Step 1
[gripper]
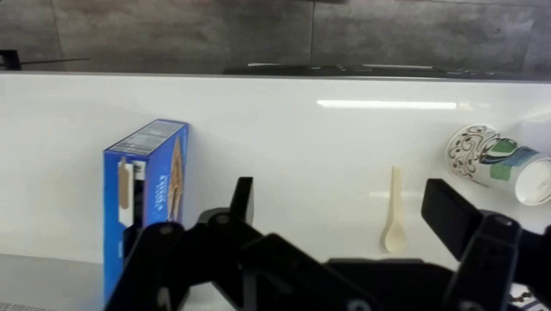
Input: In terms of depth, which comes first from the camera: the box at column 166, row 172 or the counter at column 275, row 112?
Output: The box.
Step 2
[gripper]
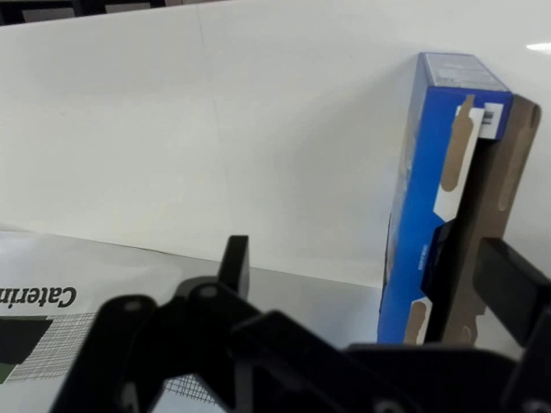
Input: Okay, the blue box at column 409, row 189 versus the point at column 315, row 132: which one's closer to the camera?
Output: The blue box at column 409, row 189.
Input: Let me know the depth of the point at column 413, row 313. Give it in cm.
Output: 26.2 cm.
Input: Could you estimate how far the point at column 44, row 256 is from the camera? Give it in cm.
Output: 47.4 cm.
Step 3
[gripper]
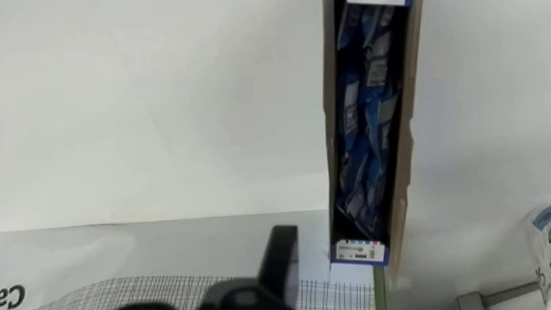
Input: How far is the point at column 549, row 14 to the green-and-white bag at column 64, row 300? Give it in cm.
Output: 46.0 cm.
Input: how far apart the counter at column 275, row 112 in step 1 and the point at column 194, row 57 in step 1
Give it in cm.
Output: 84.1 cm.
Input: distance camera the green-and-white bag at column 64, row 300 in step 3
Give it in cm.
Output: 48.2 cm.
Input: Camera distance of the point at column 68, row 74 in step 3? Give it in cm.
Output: 47.3 cm.
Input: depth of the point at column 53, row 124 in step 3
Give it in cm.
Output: 49.8 cm.
